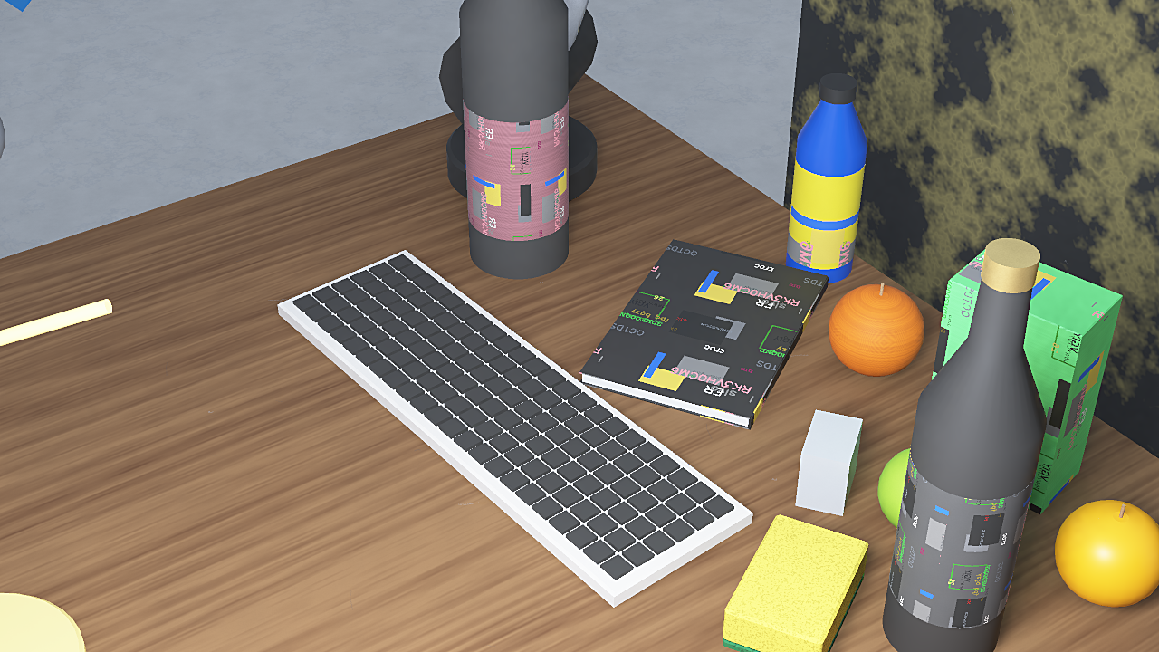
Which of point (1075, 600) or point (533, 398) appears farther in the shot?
point (533, 398)

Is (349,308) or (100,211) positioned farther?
(100,211)

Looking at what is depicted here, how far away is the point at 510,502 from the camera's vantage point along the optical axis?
115.6 cm

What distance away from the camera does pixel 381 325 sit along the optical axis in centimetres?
132.5

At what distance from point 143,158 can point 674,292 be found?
2.086 meters

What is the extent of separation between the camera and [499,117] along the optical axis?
1.311 metres

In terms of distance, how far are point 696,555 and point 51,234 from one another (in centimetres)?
216.4

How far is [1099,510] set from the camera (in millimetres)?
1076

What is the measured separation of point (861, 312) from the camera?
4.128 feet

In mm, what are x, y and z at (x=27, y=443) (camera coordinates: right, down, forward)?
(-419, 89, 1227)

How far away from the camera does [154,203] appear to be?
3073 mm

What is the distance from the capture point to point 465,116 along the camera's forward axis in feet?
4.401

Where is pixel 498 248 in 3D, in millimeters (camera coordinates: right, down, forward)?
(-70, -67, 1389)

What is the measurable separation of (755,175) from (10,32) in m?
1.744

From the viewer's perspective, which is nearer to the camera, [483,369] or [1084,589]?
[1084,589]

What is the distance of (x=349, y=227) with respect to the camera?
1470mm

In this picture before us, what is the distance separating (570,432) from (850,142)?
0.344 metres

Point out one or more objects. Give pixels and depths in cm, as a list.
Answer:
- bottle (970, 474): 94.9 cm
- book (706, 333): 132.3 cm
